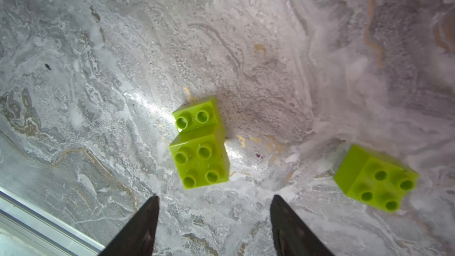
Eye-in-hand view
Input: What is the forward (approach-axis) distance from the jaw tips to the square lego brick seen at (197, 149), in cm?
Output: Roughly 2.2 cm ahead of the tips.
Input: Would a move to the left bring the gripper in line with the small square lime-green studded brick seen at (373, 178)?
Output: No
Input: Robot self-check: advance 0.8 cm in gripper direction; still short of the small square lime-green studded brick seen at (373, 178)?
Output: Yes
